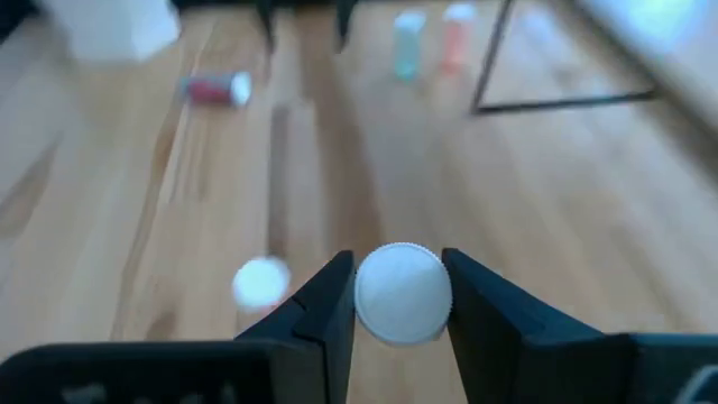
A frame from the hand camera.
Find the distance between the white-capped bottle at 404,292 and the camera.
A) 24.0cm
B) 14.8cm
C) 9.1cm
D) 39.0cm
-> C)
How much further from the lens than the spot at 505,323 is the spot at 198,235?
A) 20.7cm
B) 42.9cm
-> A)
Tell which is farther away: the spot at 180,369 or the spot at 500,117.
A) the spot at 500,117
B) the spot at 180,369
-> A)
Depth check: which is nearer the camera, the spot at 185,297 or the spot at 554,95?
A) the spot at 185,297
B) the spot at 554,95
-> A)
Report the depth value at the spot at 609,271.
A) 16.6cm
B) 25.8cm
-> B)
